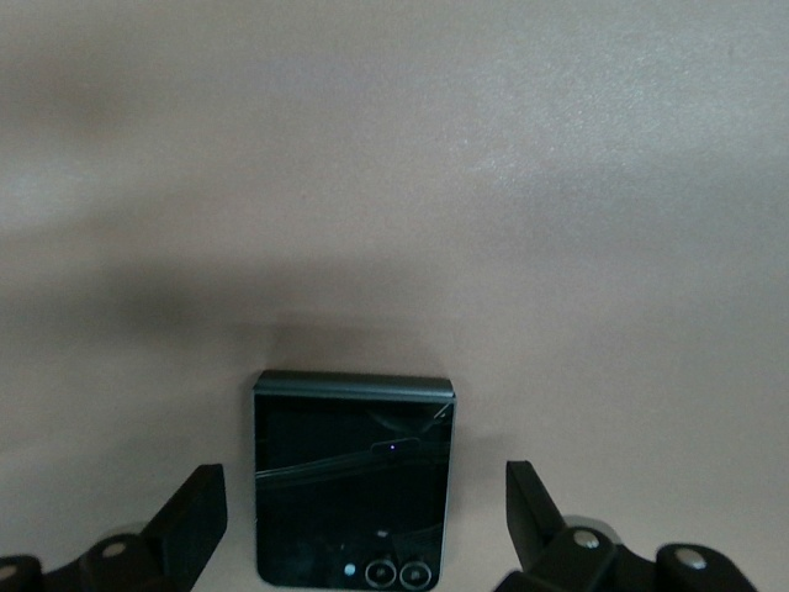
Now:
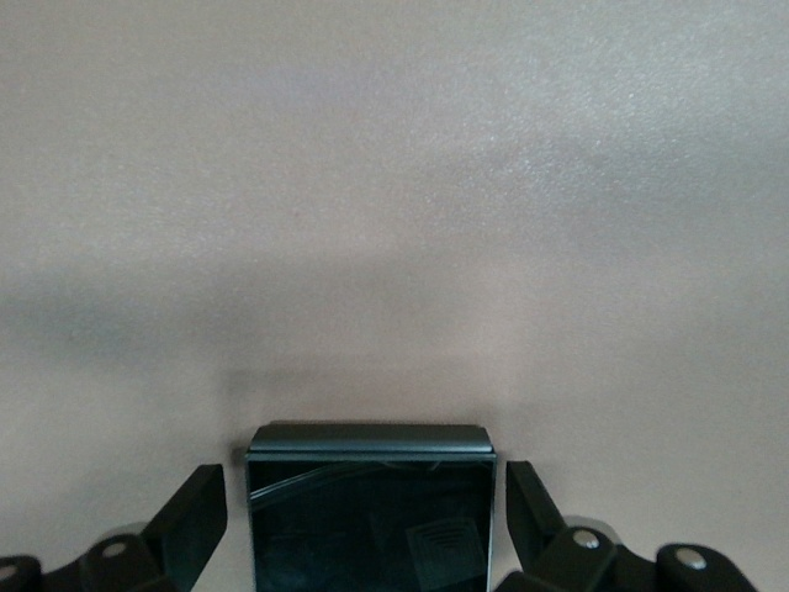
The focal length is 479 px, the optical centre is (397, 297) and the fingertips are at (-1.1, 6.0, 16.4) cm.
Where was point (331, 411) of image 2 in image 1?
[323, 360]
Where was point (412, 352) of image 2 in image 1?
[392, 315]
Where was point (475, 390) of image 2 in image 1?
[442, 350]
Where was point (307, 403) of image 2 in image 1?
[304, 353]
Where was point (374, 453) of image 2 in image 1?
[359, 393]
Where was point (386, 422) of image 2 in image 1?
[369, 372]
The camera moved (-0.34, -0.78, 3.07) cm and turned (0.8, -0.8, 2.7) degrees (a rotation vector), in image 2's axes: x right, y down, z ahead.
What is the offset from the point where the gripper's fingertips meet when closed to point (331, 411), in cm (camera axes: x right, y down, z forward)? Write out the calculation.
Match in image 1: (323, 360)
Lens distortion: small
With the camera's turn undone = (323, 360) rotated by (-0.8, 0.8, -2.7) degrees = (333, 370)
Shift in y = 370 - 411 = -41 px
Pixels from centre = 370 - 297 = 73 px
Depth = (focal length × move down - pixels from centre × move ahead) / shift = (479 × (-0.78) - 73 × 3.07) / (-41) = (-373.62 - 224.11) / (-41) = -597.73 / (-41) = 14.6 cm
Right of the camera = (x - centre x) × depth / focal length = (331 - 397) × 14.6 / 479 = -2.0 cm
Down from the camera = (y - centre y) × depth / focal length = (411 - 297) × 14.6 / 479 = 3.5 cm
Offset = (right, down, depth) - fingertips = (-2.0, 3.5, 14.6) - (-1.1, 6.0, 16.4) = (-0.9, -2.5, -1.8) cm
If I closed now, would that point be between the fingertips? no
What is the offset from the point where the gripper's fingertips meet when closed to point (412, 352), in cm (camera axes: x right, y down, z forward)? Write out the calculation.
Match in image 1: (392, 315)
Lens distortion: small
With the camera's turn undone = (392, 315) rotated by (-0.8, 0.8, -2.7) degrees = (400, 322)
Shift in y = 322 - 352 = -30 px
Pixels from centre = 322 - 297 = 25 px
Depth = (focal length × move down - pixels from centre × move ahead) / shift = (479 × (-0.78) - 25 × 3.07) / (-30) = (-373.62 - 76.75) / (-30) = -450.37 / (-30) = 15.0 cm
Right of the camera = (x - centre x) × depth / focal length = (412 - 397) × 15.0 / 479 = 0.5 cm
Down from the camera = (y - centre y) × depth / focal length = (352 - 297) × 15.0 / 479 = 1.7 cm
Offset = (right, down, depth) - fingertips = (0.5, 1.7, 15.0) - (-1.1, 6.0, 16.4) = (1.6, -4.3, -1.4) cm
If I closed now, would that point be between the fingertips? no
